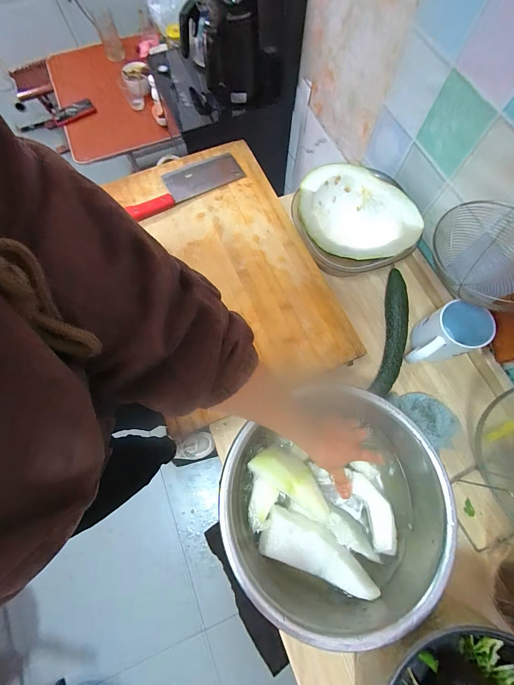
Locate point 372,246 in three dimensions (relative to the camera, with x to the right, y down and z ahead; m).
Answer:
(0.215, -0.177, 0.512)

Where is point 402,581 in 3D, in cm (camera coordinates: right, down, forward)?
(18.7, 30.6, 35.4)

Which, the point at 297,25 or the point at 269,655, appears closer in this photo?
the point at 297,25

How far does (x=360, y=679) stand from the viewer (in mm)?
333

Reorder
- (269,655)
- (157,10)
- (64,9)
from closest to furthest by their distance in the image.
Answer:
(269,655)
(157,10)
(64,9)

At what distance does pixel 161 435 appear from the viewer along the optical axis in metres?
1.02

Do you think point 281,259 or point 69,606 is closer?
point 281,259

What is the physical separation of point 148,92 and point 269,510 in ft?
4.55

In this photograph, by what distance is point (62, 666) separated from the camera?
0.91 m

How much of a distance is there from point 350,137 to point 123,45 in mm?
1292

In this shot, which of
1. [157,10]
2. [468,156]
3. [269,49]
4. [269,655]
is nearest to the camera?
[468,156]

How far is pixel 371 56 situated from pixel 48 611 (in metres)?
1.79

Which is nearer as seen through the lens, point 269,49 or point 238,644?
point 269,49

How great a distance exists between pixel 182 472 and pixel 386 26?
52.78 inches

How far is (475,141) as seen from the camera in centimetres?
38.3

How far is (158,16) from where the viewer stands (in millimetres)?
1052

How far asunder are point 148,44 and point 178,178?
110.2cm

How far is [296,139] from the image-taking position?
810 millimetres

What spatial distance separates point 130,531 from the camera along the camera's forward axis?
103.7 cm

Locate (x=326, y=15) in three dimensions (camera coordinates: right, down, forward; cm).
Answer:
(14.1, -66.3, 56.0)

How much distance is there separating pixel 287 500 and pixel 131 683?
1.10 meters

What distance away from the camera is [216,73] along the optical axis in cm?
75.7

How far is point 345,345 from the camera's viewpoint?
496 millimetres
